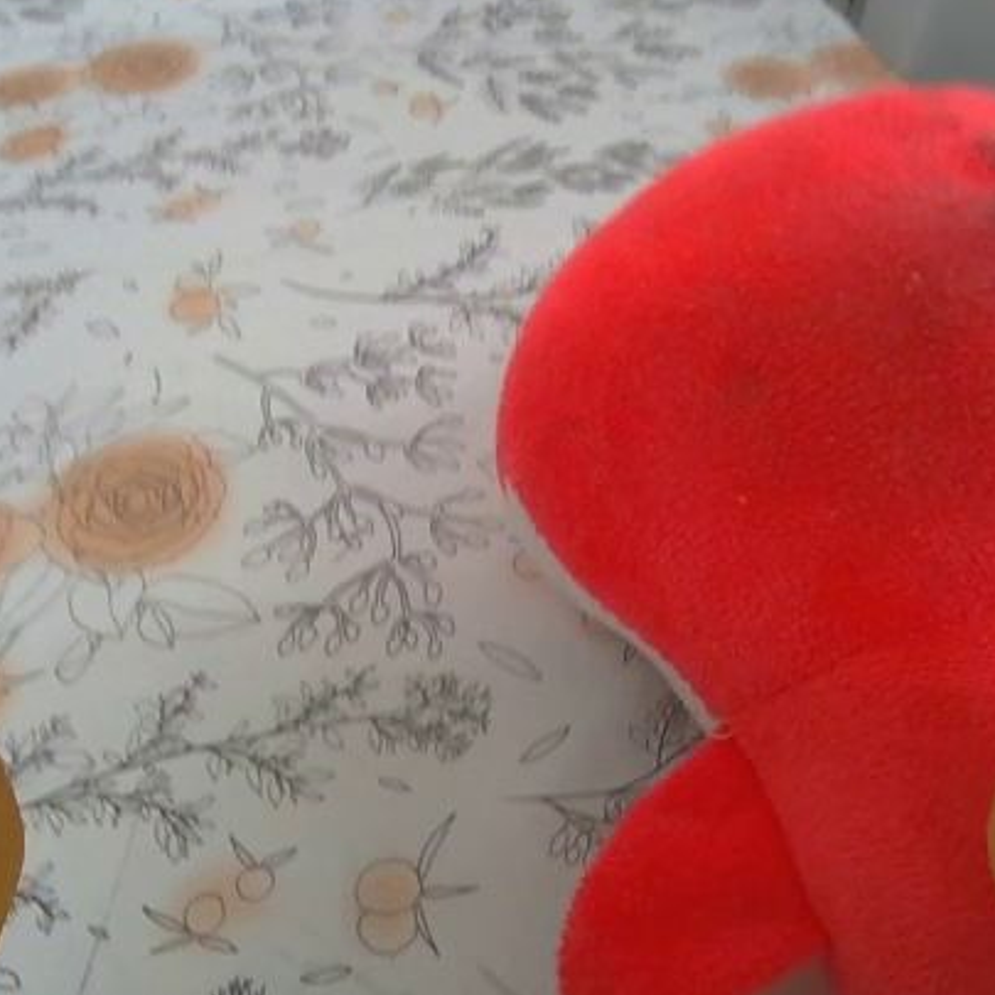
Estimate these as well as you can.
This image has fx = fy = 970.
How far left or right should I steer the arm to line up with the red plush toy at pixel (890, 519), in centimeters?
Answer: right by 5.1
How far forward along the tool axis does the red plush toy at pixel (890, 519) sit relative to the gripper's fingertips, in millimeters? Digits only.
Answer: 41
